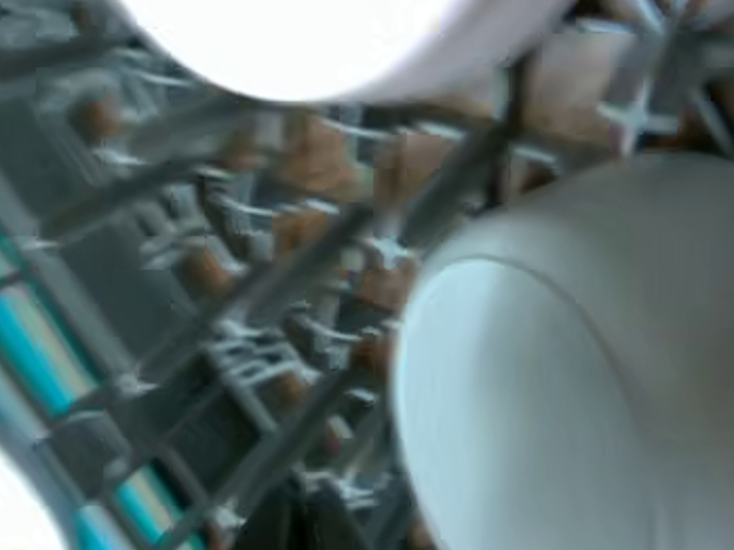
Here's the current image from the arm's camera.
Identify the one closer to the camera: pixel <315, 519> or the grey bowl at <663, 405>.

Pixel <315, 519>

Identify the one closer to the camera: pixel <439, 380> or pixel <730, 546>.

Pixel <730, 546>

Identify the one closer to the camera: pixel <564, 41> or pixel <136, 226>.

Pixel <564, 41>

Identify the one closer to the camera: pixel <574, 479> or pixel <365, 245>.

Pixel <574, 479>

